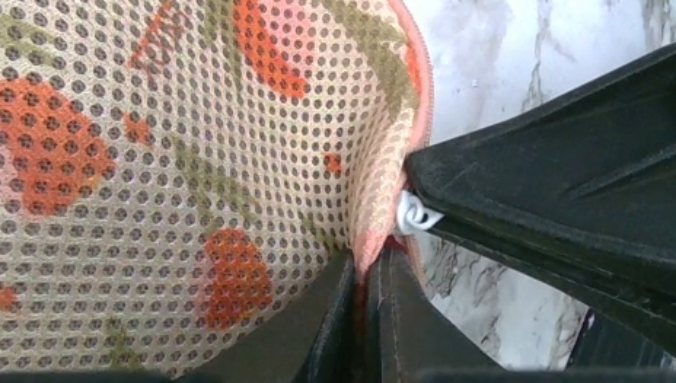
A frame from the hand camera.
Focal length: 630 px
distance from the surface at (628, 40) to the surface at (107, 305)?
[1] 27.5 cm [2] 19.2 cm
[1] 27.5 cm
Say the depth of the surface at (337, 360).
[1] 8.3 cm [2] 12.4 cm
[1] 8.3 cm
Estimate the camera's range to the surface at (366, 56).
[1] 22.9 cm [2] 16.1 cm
[2] 16.1 cm
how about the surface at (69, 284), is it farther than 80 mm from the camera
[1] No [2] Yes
[2] Yes
